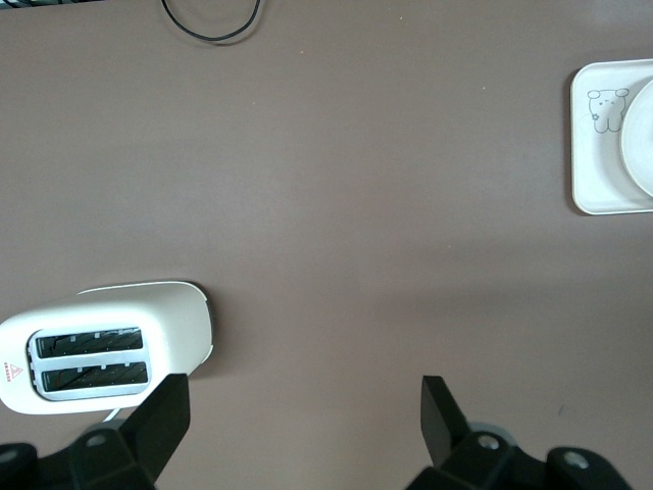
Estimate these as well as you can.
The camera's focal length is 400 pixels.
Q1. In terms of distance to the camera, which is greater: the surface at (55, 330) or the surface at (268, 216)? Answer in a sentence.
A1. Of the surface at (55, 330) and the surface at (268, 216), the more remote from the camera is the surface at (268, 216).

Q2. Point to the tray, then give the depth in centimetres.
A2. (592, 173), 59.0 centimetres

